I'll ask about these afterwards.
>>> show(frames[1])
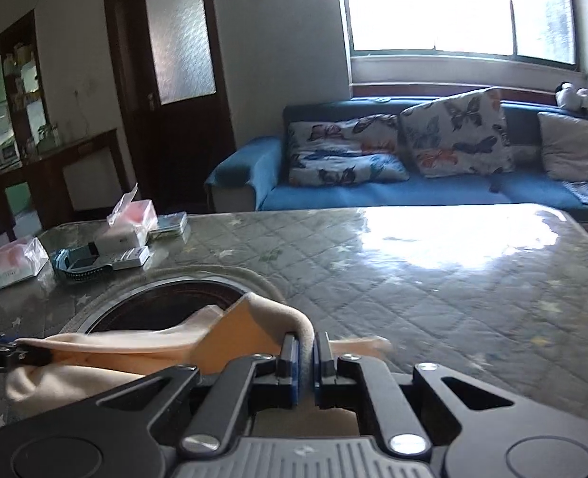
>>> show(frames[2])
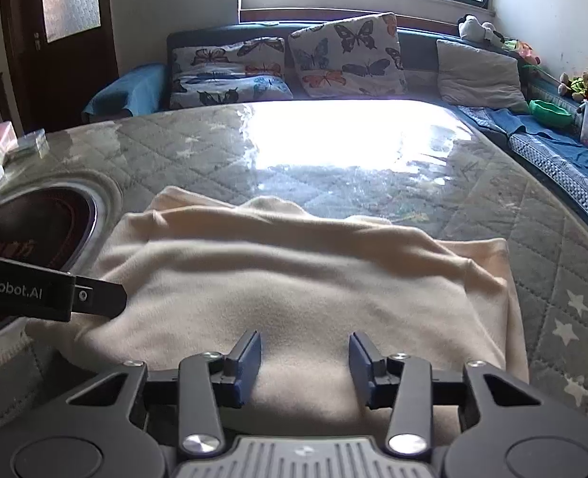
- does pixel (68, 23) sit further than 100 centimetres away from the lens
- Yes.
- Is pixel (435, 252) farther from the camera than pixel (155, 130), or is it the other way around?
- Pixel (155, 130).
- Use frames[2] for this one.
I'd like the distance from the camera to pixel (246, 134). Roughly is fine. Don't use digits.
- Forty-three centimetres.
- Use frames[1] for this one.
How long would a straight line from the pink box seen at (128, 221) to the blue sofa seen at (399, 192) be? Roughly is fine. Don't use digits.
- One hundred twenty-seven centimetres.
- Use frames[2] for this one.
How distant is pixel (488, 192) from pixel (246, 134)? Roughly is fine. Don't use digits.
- Twenty-nine centimetres.
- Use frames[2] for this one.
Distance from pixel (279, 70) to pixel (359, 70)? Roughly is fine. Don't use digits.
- Forty-three centimetres.
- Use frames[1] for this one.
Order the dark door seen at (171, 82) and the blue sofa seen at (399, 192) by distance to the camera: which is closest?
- The blue sofa.
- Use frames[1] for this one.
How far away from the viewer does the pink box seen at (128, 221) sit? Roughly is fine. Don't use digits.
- Fifty-seven centimetres.
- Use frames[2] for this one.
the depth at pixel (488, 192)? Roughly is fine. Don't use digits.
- Thirty-two centimetres.
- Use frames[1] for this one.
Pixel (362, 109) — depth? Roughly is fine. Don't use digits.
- One hundred ninety-two centimetres.
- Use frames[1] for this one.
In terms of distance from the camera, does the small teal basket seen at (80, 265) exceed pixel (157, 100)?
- No.
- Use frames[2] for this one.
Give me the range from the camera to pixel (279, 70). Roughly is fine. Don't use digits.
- One hundred seventy-four centimetres.
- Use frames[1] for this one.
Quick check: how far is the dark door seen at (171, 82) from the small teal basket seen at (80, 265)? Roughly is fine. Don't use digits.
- Two hundred thirty-nine centimetres.
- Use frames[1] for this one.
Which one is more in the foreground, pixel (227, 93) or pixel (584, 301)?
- Pixel (584, 301).
